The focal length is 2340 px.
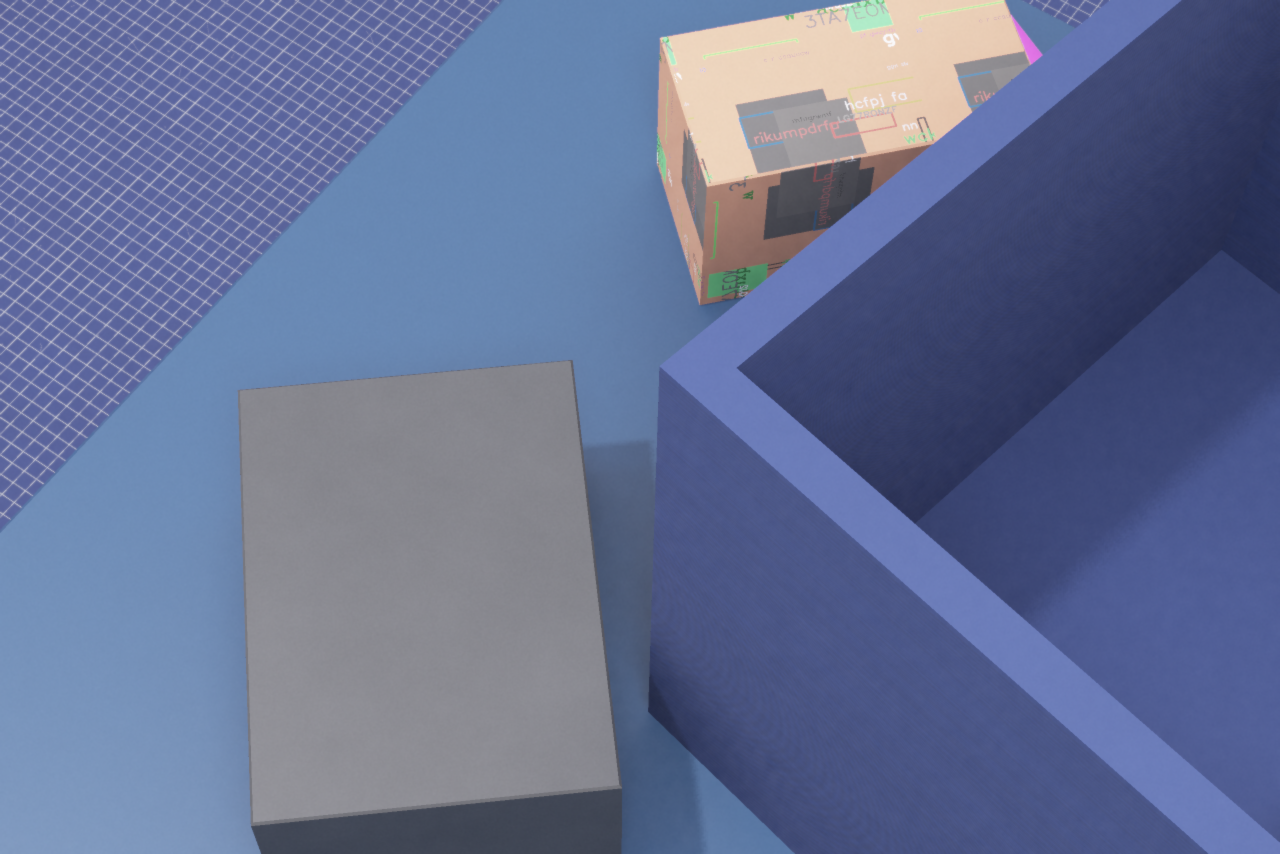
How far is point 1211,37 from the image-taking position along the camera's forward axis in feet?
2.302

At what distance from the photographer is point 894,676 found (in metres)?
0.606

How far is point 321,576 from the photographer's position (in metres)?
0.733

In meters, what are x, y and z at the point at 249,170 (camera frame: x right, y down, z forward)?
(-0.294, -0.193, 1.758)

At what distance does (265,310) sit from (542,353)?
0.343ft

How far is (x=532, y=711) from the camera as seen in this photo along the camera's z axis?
711 millimetres

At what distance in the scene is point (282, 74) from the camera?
1805 mm

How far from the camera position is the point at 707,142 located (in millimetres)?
813

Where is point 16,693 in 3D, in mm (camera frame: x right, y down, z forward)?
(-210, 90, 787)

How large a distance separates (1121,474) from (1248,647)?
0.251ft

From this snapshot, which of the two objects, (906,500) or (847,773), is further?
(906,500)

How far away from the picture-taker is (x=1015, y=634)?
1.834 ft

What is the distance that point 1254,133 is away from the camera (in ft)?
2.648

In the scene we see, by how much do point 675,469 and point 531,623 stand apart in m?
0.114

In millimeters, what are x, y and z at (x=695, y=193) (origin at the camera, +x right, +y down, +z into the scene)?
(20, -83, 829)

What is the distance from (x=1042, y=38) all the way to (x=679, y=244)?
17.8cm

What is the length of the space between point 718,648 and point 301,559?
0.454 ft

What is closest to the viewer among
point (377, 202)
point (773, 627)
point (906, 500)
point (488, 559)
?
point (773, 627)

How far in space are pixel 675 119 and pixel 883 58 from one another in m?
0.077

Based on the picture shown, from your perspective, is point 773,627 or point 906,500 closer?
point 773,627

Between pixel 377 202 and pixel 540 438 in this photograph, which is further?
pixel 377 202

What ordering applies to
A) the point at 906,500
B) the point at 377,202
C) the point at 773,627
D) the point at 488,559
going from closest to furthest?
the point at 773,627 → the point at 488,559 → the point at 906,500 → the point at 377,202

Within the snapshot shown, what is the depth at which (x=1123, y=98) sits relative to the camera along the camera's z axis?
67.9cm
